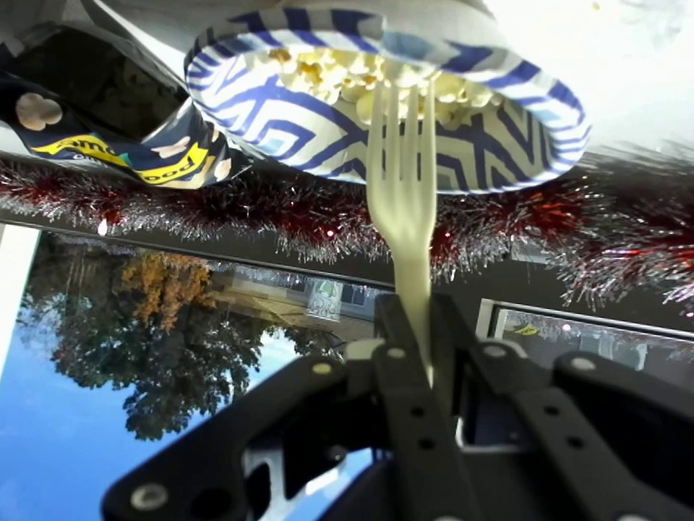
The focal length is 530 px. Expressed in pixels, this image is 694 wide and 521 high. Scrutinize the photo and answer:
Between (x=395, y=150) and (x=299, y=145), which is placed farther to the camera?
(x=299, y=145)

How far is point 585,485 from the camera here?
0.077 metres

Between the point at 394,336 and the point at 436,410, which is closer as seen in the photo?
the point at 436,410

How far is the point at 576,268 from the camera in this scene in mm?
355

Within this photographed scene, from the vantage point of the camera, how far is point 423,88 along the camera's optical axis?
0.179 metres

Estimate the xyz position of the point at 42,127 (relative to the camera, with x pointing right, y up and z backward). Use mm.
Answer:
(-144, 63, -244)

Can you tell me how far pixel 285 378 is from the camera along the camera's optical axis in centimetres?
11.5

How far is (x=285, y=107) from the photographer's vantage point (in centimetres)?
21.9

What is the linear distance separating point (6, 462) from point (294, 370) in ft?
6.172

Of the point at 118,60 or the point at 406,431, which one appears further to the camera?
the point at 118,60

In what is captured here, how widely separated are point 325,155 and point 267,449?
0.165m

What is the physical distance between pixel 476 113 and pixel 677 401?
0.149 metres

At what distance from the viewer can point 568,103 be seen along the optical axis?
163 mm

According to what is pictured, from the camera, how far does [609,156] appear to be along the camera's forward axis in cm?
28.7

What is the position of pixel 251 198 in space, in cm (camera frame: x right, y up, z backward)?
(-8.9, 5.8, -49.0)

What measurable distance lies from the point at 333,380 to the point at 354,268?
0.546 metres

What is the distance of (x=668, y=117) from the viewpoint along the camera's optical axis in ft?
0.759

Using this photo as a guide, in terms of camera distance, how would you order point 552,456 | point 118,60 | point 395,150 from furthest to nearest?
point 118,60
point 395,150
point 552,456

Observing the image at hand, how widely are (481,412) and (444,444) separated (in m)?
0.034

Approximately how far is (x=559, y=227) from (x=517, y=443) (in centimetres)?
26.5

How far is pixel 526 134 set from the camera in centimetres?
21.4

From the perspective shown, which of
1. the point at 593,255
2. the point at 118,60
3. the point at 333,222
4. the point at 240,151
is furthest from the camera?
the point at 333,222

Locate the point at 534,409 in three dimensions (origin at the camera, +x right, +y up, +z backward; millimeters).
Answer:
(34, -27, -98)
